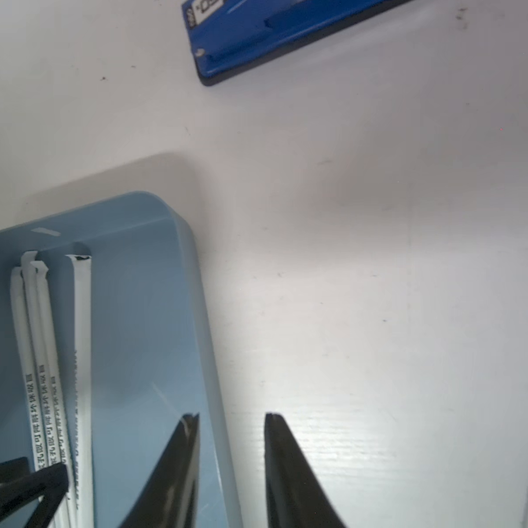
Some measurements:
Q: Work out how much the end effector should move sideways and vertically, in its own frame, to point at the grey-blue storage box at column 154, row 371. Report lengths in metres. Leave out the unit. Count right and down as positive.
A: -0.05, 0.07
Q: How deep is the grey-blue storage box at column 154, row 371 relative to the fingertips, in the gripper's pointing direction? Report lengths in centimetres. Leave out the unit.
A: 9
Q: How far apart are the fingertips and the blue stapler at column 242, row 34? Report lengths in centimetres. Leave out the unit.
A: 19
